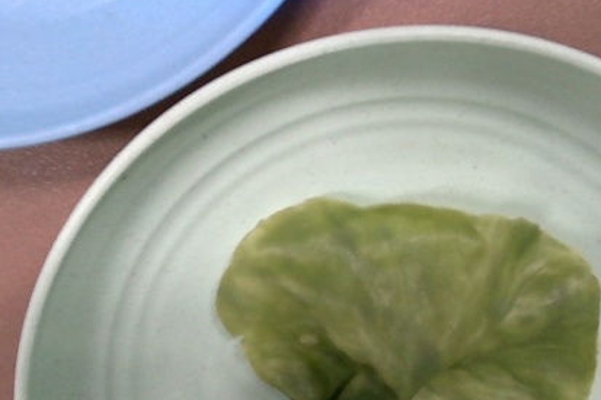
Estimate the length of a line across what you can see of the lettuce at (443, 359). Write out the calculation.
True size ≈ 9.5 cm
Opposite edges: (242, 339), (594, 374)
Apparent size = √((594 − 242)² + (374 − 339)²) = 354 px
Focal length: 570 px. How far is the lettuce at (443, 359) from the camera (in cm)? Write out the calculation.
Distance from the camera = focal length × true size ÷ apparent size = 570 × 9.5 ÷ 354 = 15.3 cm
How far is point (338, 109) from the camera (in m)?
0.135
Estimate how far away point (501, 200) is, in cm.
14.6
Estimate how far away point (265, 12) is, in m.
0.117
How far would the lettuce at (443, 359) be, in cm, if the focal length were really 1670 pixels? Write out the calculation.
Distance from the camera = focal length × true size ÷ apparent size = 1670 × 9.5 ÷ 354 = 44.8 cm
